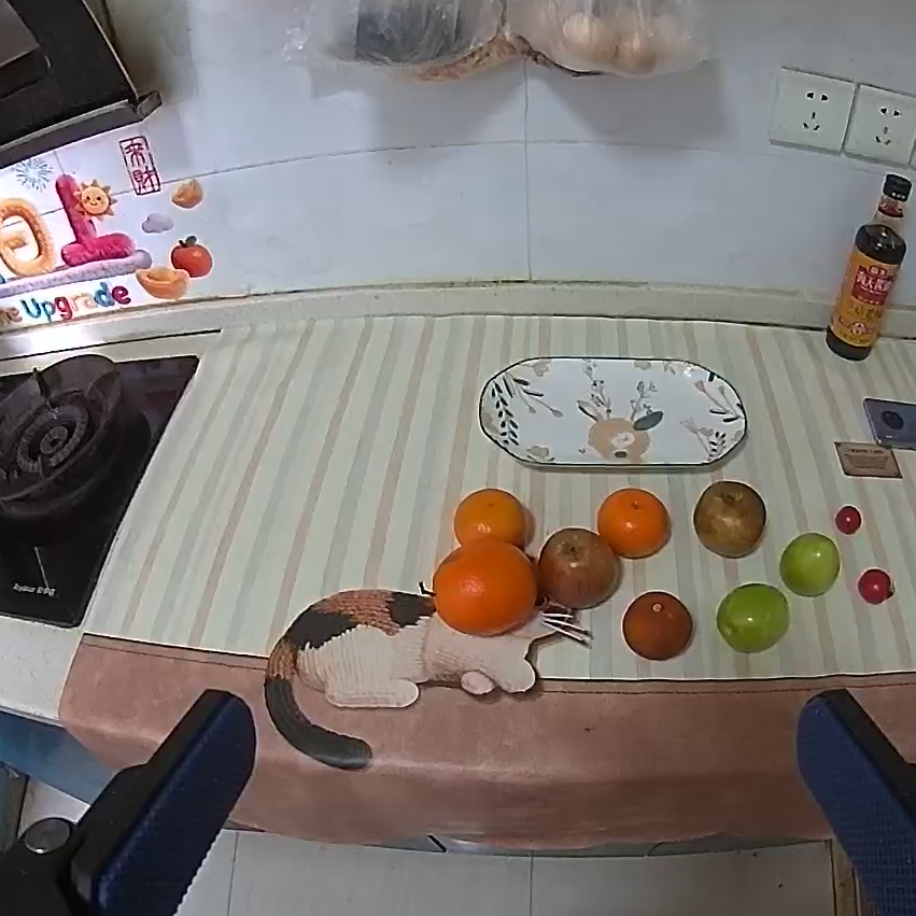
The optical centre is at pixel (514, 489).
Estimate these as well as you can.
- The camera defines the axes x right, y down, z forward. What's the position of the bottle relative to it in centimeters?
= (40.2, -25.9, 66.0)
